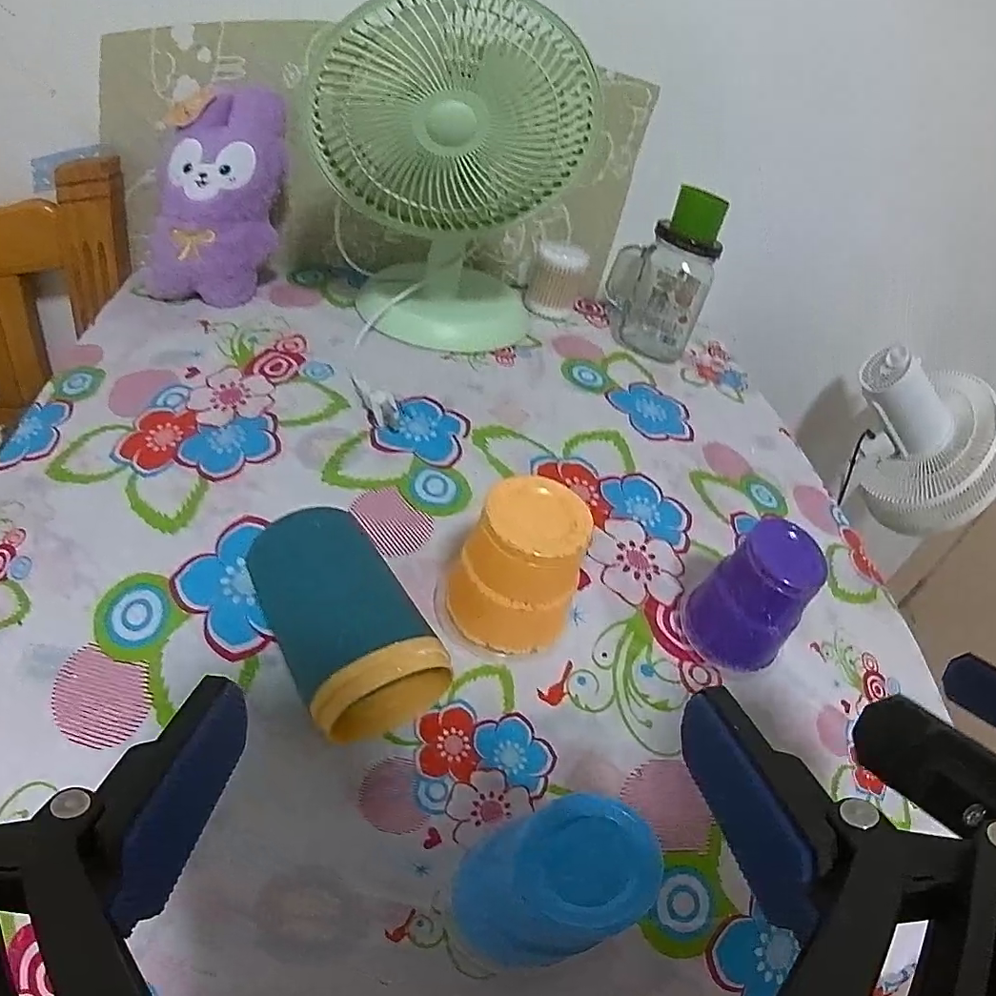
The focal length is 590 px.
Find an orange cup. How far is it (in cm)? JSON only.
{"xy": [520, 567], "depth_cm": 26.4}
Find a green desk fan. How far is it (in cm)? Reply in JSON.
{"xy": [454, 162], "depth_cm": 36.3}
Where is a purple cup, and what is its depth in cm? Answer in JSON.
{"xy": [756, 596], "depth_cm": 28.7}
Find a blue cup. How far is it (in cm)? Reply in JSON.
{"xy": [554, 882], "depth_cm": 16.0}
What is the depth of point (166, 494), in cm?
34.8
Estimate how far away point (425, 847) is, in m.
0.232
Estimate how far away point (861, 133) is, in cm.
50.6
